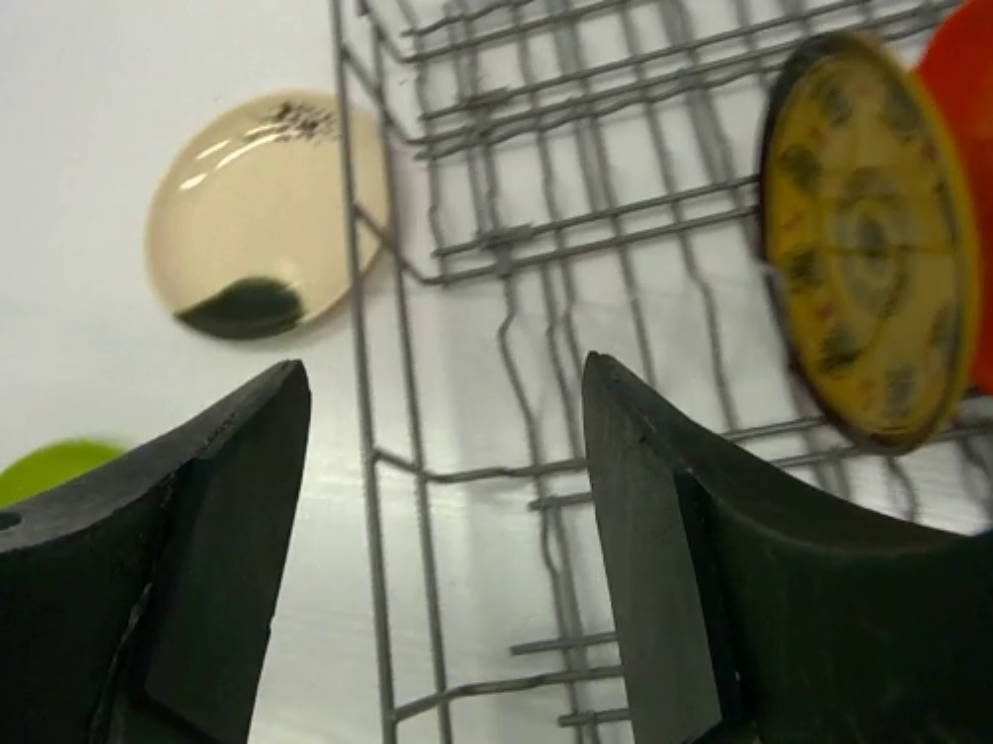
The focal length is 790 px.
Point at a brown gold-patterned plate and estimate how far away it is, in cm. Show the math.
Location: (871, 244)
Opposite edges: (828, 34), (910, 447)
Span in the image = √((910 - 828)² + (447 - 34)²) = 421 px
True span ≈ 14.5 cm
Distance = focal length · true span / span in the image = 790 · 14.5 / 421 = 27.2 cm
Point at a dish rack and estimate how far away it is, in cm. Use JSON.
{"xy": [572, 12], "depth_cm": 42.8}
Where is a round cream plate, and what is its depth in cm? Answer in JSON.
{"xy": [246, 218], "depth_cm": 44.2}
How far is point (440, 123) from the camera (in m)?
0.43
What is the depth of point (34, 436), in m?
0.43
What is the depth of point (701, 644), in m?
0.07
